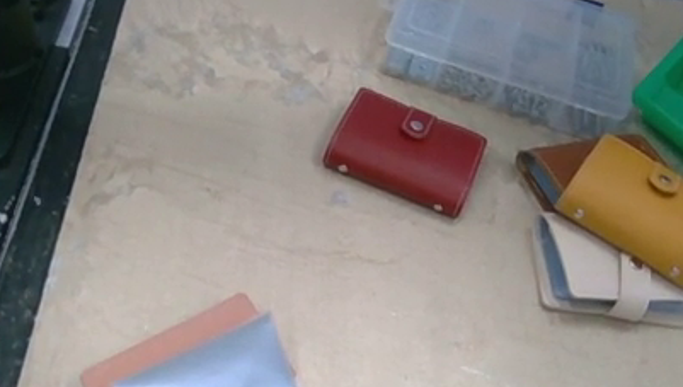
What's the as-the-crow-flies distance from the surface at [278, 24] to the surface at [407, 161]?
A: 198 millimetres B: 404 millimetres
A
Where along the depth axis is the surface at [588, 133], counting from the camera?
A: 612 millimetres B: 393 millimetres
A
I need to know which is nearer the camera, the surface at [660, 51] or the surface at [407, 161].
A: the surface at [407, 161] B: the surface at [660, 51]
A
